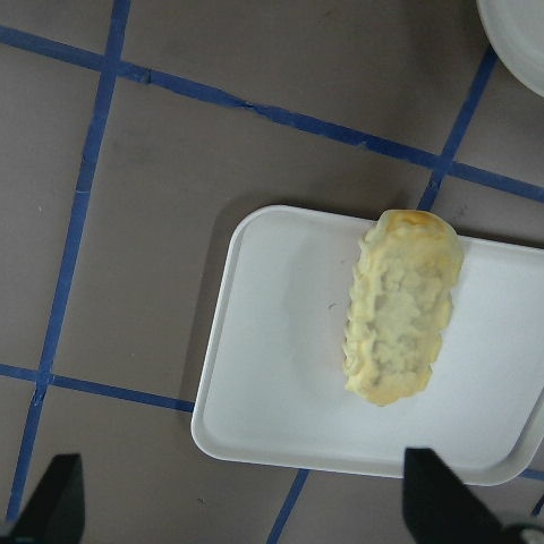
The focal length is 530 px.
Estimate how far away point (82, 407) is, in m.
0.42
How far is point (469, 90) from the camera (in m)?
0.35
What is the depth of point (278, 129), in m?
0.35
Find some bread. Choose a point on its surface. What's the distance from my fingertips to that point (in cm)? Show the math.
Where the fingertips would meet: at (239, 461), depth ≈ 16.0 cm
Bread: at (410, 257), depth ≈ 33.7 cm
Forward = object depth − fingertip depth = 33.7 − 16.0 = 17.7 cm
Right of the fingertips ≈ 12.3 cm
Down from the fingertips ≈ -6.7 cm
Straight-line distance = √(forward² + right² + down²) = √(17.7² + 12.3² + (-6.7)²) = 22.6 cm
